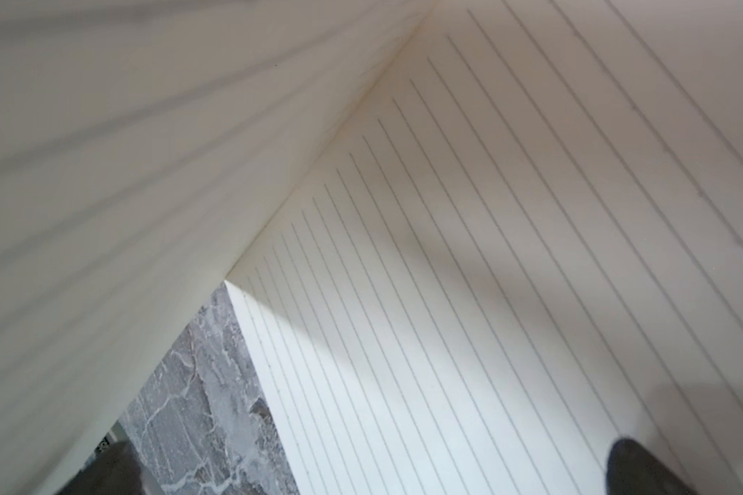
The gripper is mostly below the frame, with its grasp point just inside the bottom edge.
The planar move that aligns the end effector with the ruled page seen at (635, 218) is 0.053 m to the right and 0.039 m up.
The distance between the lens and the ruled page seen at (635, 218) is 0.101 m.
